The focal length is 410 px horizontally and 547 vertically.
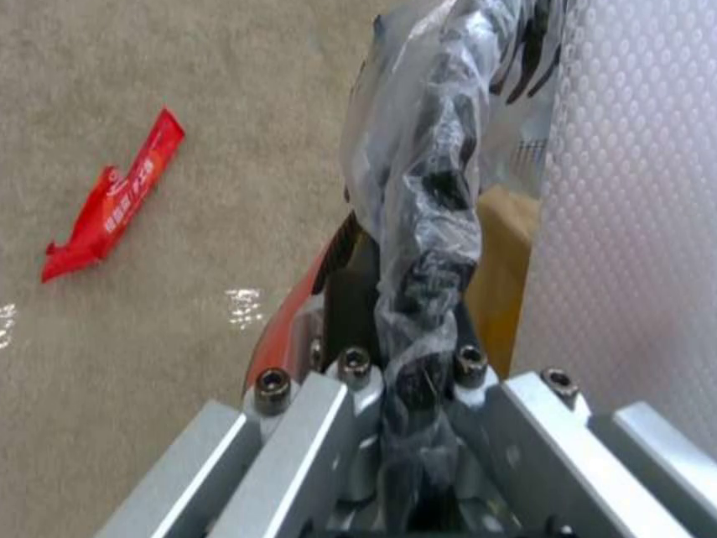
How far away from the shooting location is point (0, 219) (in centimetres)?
44.8

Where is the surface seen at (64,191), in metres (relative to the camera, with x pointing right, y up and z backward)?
(-0.361, 0.071, -0.490)

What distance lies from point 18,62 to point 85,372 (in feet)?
1.089

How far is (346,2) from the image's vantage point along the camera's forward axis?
0.877m

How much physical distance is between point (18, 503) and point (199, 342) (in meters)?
0.201

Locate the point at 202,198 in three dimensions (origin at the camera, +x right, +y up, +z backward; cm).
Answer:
(-21.9, 7.4, -56.9)

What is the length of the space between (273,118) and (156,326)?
1.058 feet

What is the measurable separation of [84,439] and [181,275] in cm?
17.3

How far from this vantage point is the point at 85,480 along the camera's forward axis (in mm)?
405

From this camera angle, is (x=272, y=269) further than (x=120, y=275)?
Yes

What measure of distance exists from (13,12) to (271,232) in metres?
0.411

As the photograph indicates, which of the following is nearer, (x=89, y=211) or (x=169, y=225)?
(x=89, y=211)

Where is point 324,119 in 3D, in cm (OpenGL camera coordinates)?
(-5.9, 19.9, -72.7)

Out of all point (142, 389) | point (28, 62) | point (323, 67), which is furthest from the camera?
point (323, 67)

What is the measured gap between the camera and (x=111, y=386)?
1.455 feet

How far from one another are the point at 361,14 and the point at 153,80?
0.472 m

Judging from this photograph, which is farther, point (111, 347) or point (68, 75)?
point (68, 75)

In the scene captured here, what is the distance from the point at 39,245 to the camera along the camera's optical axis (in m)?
0.458

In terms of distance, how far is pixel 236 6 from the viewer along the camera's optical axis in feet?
2.385

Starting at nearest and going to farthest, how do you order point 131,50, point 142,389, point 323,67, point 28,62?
1. point 142,389
2. point 28,62
3. point 131,50
4. point 323,67

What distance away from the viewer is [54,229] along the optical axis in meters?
0.471

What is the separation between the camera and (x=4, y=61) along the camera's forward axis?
51.0 centimetres

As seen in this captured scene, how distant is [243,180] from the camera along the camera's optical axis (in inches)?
24.00
